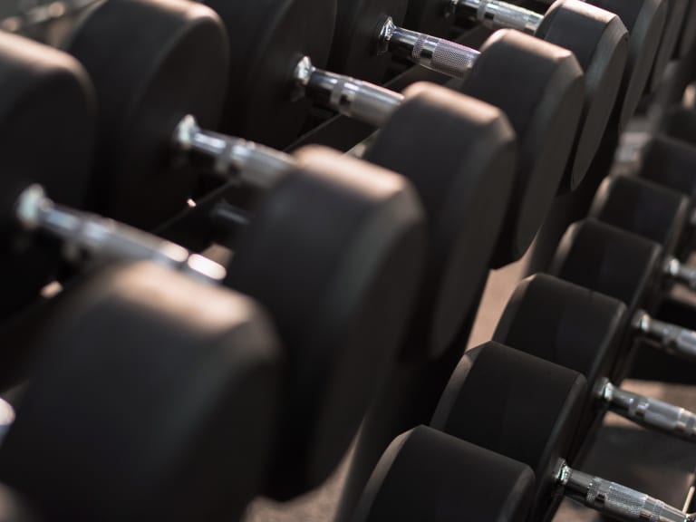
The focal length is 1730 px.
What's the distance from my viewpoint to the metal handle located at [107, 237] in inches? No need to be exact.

around 38 inches

